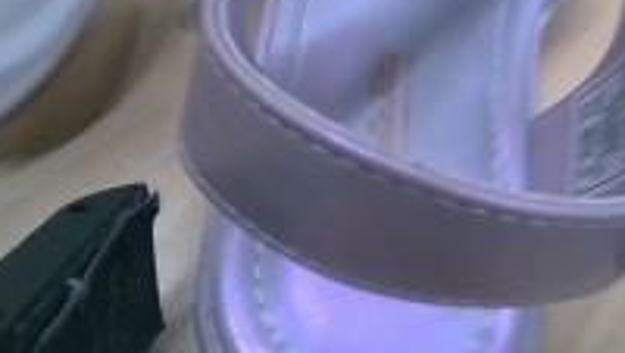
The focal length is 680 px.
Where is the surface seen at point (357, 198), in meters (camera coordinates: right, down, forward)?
(0.004, 0.002, 0.061)

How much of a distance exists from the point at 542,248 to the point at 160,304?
0.228 feet

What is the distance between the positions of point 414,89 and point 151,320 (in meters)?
0.060

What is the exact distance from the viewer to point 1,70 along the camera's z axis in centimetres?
11.1

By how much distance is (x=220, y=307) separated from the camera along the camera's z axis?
0.099m

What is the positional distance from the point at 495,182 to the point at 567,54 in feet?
0.176

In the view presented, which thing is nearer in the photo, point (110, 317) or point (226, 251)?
point (110, 317)

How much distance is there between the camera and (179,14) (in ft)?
0.477

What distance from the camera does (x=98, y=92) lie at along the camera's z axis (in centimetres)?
13.4

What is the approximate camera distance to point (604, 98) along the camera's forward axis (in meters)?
0.097

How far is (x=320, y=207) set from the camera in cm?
6.4

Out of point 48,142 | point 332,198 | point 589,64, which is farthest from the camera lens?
point 589,64

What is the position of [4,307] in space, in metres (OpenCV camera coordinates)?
(-0.029, 0.012, 0.065)

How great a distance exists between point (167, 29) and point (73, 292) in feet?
0.276

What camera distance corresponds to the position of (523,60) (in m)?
0.129

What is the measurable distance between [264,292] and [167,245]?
2.6 centimetres

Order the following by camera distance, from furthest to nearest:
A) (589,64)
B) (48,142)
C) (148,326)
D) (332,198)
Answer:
(589,64)
(48,142)
(148,326)
(332,198)

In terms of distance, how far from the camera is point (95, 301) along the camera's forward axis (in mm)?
75

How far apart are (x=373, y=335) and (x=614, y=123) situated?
0.046 meters

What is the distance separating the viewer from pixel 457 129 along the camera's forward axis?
11.8cm

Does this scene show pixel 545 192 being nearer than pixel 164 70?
Yes

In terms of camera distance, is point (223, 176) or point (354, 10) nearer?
point (223, 176)

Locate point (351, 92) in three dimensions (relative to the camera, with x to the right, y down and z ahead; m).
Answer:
(0.007, -0.015, 0.120)
